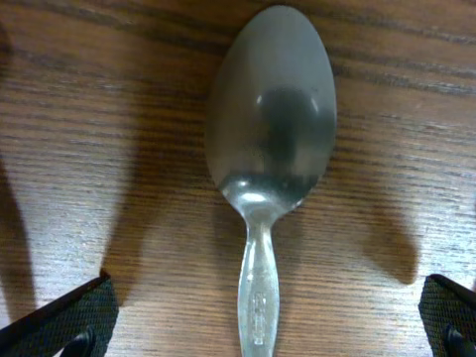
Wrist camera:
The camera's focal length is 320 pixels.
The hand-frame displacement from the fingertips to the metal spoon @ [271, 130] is 1 millimetre to the right, 52 millimetres up and 7 millimetres back.
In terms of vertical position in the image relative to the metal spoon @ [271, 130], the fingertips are further down.
